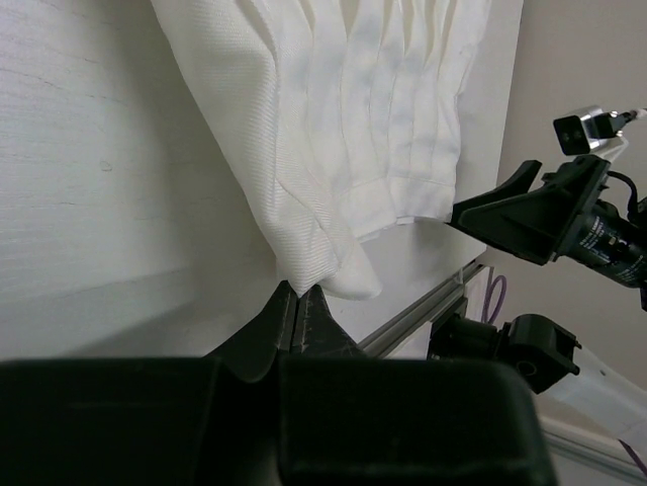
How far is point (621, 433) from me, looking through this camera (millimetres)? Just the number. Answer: 445
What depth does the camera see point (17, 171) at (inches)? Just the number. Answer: 4.0
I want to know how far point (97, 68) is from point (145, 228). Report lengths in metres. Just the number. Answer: 0.051
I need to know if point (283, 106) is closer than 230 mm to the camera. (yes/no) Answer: yes
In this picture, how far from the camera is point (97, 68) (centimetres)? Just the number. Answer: 11.4
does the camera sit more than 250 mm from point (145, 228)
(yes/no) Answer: no
